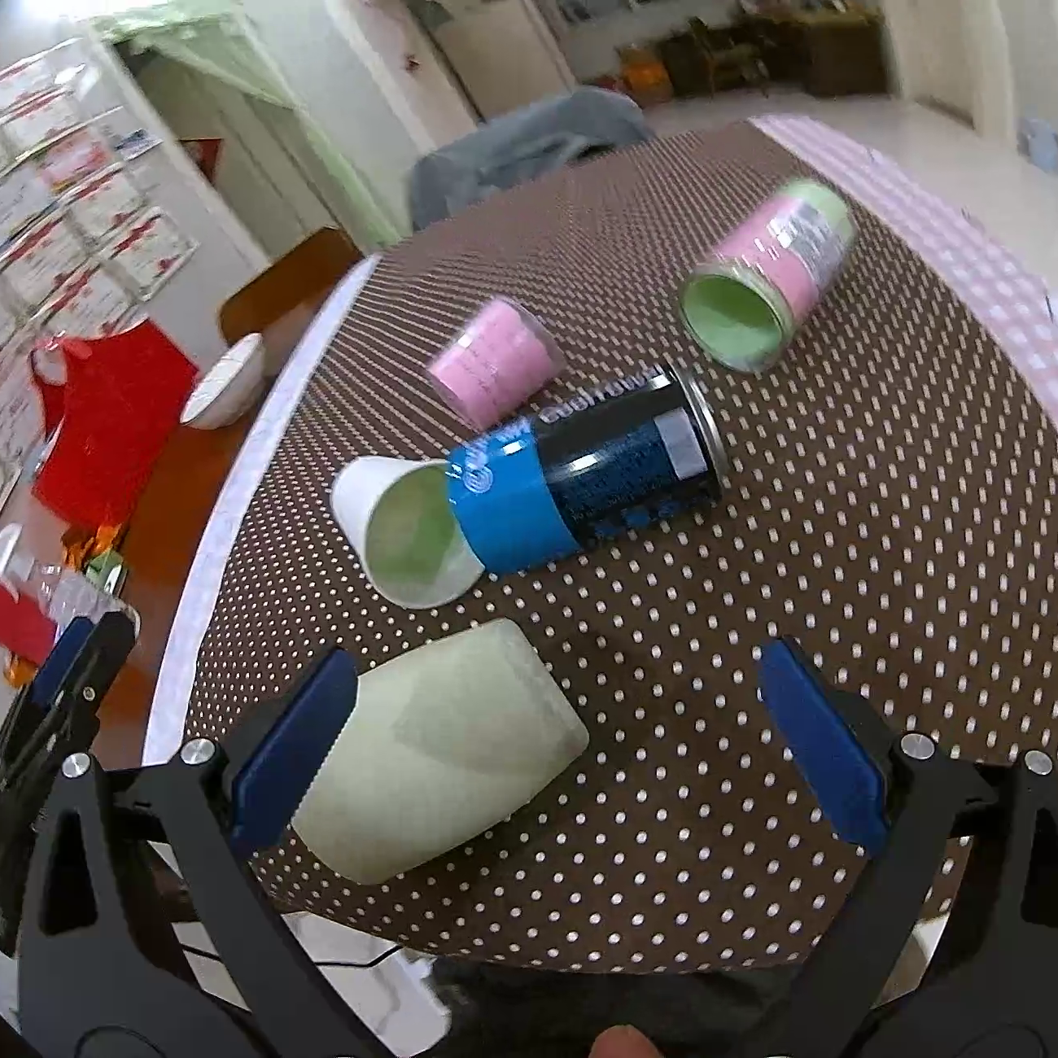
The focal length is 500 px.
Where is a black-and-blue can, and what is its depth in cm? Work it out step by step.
Location: (612, 461)
Edge pixels: (456, 516), (714, 420)
Span in the image = sqrt((714 - 456)**2 + (516 - 420)**2) = 275 px
Physical span ~ 11.2 cm
Depth = focal length * physical span / span in the image = 500 * 11.2 / 275 = 20.4 cm
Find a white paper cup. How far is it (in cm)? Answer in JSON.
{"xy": [395, 516], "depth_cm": 22.5}
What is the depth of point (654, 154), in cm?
53.4
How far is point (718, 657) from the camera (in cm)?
18.9
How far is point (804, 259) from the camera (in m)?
0.223
